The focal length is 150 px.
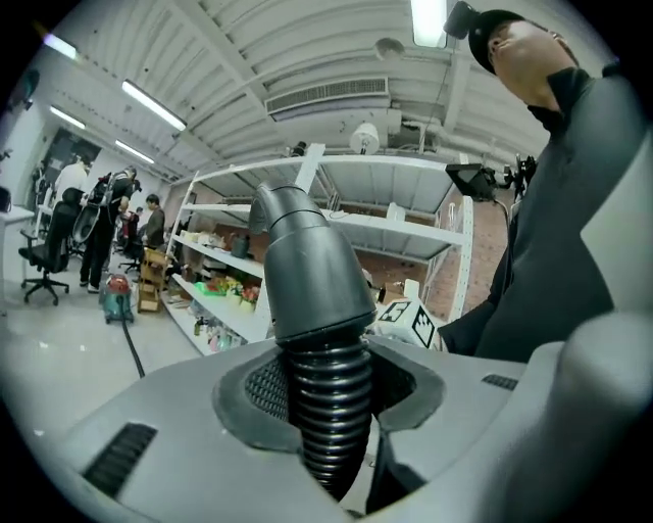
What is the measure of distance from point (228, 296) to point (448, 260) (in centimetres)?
214.9

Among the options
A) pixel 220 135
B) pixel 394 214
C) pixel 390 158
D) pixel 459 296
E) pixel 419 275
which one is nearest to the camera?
pixel 459 296

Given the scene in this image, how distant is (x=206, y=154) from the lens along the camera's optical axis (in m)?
2.480

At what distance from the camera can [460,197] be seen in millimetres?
1235

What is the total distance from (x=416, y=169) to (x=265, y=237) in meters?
1.694

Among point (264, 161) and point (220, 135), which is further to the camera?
point (220, 135)

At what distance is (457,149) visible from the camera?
1.046 meters

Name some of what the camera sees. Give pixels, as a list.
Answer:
- smooth grey cuff (306, 267)

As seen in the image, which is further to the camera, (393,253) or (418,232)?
(393,253)

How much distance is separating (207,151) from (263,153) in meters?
1.591

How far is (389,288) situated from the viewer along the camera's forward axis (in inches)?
32.44

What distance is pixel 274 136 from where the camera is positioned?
1989 mm

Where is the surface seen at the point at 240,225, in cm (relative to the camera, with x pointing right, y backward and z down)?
(-122.8, -194.9, -48.9)

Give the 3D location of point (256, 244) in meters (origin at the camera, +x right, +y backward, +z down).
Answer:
(-0.921, -1.860, -0.203)

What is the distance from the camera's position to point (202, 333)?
119.4 centimetres

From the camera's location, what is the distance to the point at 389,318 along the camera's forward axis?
0.708 feet

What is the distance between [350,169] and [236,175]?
1290 mm

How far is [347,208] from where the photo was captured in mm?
1548
